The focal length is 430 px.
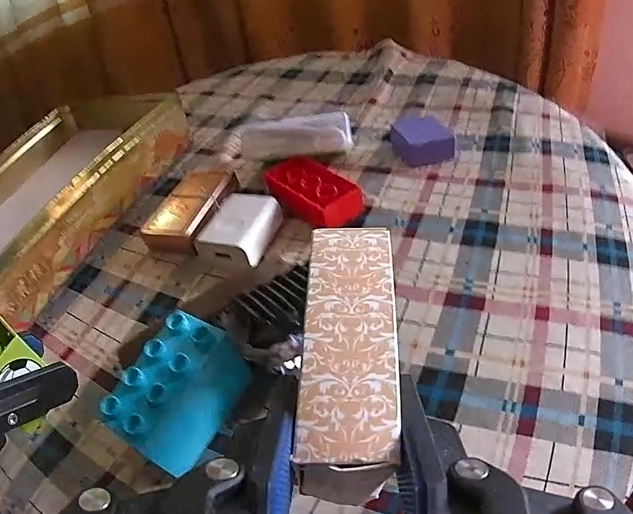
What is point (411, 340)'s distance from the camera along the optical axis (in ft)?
0.641

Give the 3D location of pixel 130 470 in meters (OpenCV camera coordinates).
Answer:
(-0.089, 0.099, 0.168)

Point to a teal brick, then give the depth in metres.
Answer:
(177,396), 0.156 metres

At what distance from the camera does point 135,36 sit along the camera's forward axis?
73.0cm

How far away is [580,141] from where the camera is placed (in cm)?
28.3

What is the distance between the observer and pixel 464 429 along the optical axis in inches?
6.12

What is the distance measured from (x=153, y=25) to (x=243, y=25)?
7.89 inches

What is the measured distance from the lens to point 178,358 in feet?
0.547

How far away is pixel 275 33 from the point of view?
28.54 inches

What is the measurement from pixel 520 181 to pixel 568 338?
5.17 inches

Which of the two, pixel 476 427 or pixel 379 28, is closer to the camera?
pixel 476 427

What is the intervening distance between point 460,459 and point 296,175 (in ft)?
0.764

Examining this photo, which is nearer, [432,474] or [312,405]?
[432,474]

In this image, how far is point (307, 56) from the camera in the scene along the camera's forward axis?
48.8 centimetres

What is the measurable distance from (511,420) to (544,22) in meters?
0.624

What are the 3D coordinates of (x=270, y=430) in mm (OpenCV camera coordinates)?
(-11, 39, 91)

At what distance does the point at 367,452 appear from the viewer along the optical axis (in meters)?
0.088

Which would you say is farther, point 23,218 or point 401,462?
point 23,218
